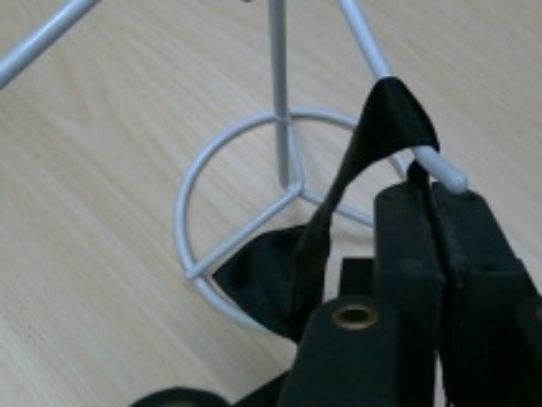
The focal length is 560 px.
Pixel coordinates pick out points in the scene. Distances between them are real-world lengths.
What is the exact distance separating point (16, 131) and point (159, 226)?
0.341 ft

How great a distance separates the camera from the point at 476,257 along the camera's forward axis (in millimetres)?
79

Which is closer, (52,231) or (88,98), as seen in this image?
(52,231)

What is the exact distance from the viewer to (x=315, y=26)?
1.218 feet

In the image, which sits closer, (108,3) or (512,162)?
(512,162)

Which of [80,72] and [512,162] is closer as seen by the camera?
[512,162]

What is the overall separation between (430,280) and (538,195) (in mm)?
271

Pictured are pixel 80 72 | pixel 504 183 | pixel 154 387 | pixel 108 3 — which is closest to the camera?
pixel 154 387

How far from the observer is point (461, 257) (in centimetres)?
7.9

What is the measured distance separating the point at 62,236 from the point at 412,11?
263mm

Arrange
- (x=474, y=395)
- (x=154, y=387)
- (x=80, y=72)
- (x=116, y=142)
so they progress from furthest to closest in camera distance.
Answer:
1. (x=80, y=72)
2. (x=116, y=142)
3. (x=154, y=387)
4. (x=474, y=395)

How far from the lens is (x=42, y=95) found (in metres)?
0.36

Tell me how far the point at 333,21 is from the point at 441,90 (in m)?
0.09

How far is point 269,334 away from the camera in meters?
0.29

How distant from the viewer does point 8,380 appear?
0.29 meters

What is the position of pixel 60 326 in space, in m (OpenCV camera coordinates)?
(-0.101, 0.060, 0.295)

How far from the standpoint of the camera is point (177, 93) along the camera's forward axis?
352 mm

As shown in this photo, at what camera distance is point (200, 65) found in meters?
0.36

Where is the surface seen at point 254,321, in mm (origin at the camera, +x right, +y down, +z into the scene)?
(-7, 59, 285)

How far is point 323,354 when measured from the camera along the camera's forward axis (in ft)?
0.21

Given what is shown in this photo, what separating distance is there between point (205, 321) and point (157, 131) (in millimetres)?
117

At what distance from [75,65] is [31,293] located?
0.469ft

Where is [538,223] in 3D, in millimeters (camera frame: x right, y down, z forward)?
(156, 12, 303)
